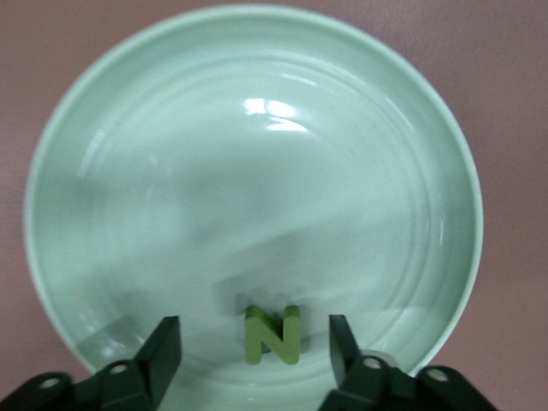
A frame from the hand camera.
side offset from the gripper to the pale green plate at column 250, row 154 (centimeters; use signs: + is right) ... -0.1
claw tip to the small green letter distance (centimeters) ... 1.1
